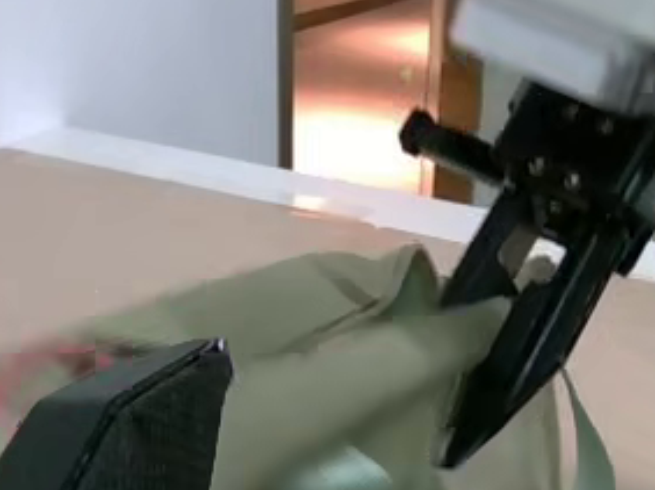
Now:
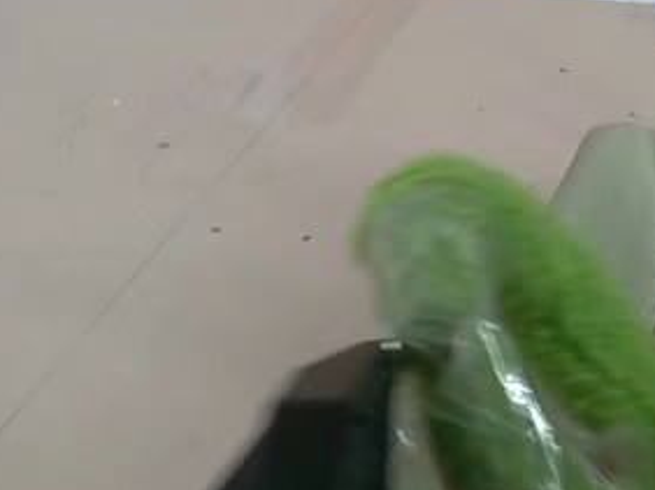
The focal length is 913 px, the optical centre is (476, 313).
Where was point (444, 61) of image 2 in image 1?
hidden
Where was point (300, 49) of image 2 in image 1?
hidden
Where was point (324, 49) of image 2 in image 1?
hidden
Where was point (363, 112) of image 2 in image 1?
hidden
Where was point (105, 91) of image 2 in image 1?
[102, 292]
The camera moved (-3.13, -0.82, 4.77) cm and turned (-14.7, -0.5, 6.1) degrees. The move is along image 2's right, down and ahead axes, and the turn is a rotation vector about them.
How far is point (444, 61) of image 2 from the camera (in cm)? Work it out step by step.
Match in image 1: hidden, so can't triangulate
Estimated depth: about 55.0 cm
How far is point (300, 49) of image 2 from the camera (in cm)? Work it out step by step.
Match in image 1: hidden, so can't triangulate
Estimated depth: about 56.4 cm
